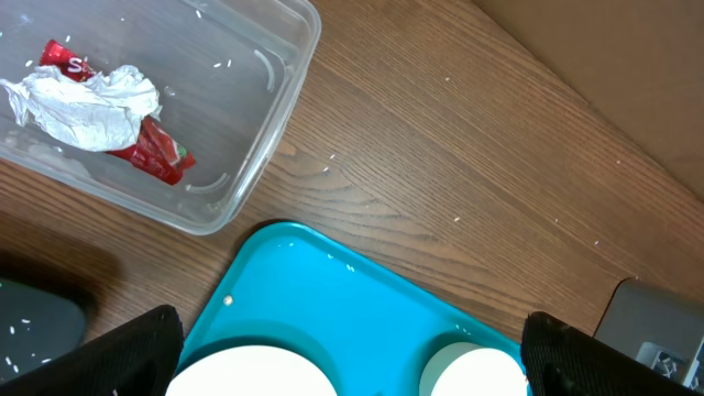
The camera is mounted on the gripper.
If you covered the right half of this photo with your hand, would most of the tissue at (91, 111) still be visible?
Yes.
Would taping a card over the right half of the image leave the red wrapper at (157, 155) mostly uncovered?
Yes.
